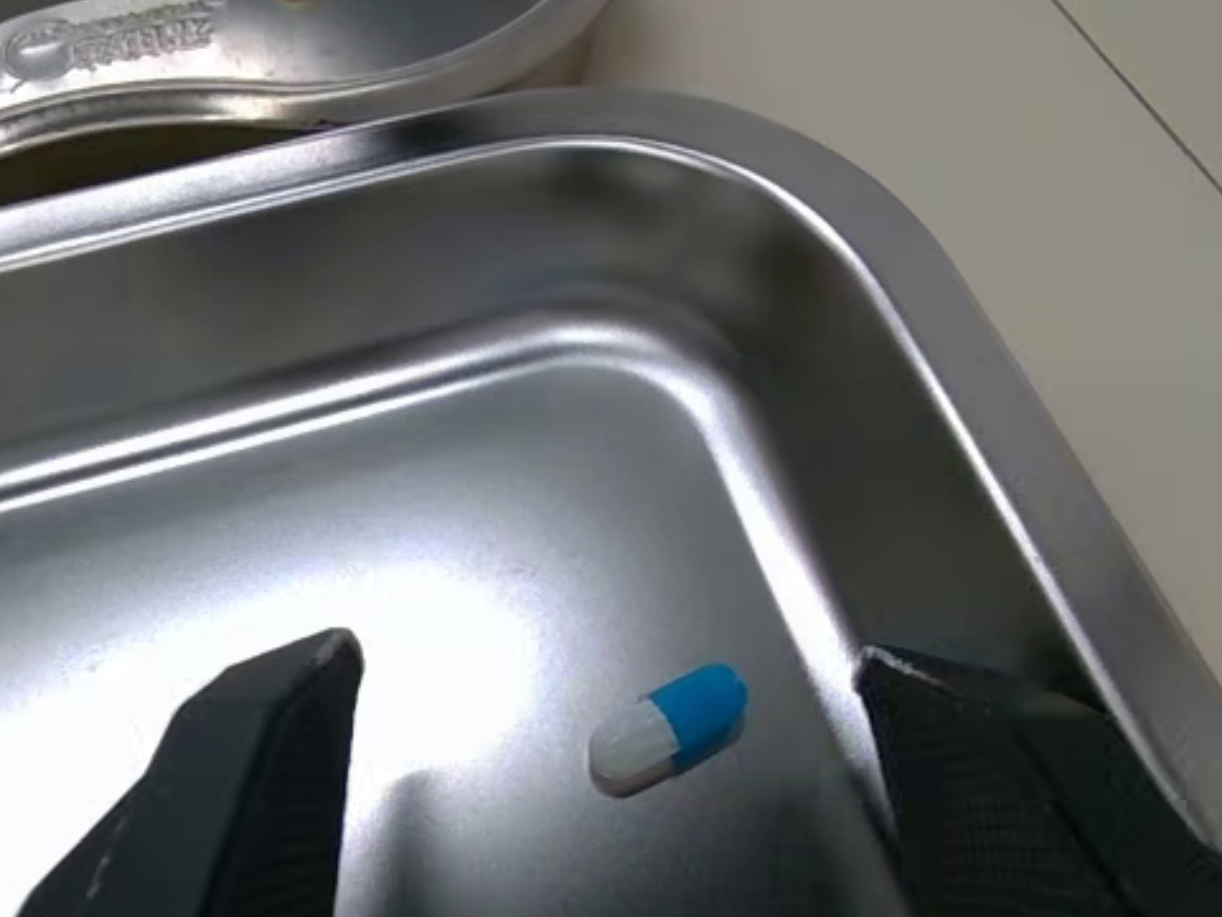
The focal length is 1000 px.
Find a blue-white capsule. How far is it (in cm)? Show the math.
Pixel: (669, 725)
Opposite edges: (590, 770), (747, 691)
Size in pixels = √((747 - 590)² + (770 - 691)²) = 176 px
True size ≈ 2.1 cm
Distance = focal length · true size / size in pixels = 1000 · 2.1 / 176 = 11.9 cm
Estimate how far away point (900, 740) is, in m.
0.093
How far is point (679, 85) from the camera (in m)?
0.171
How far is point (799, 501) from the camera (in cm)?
13.1
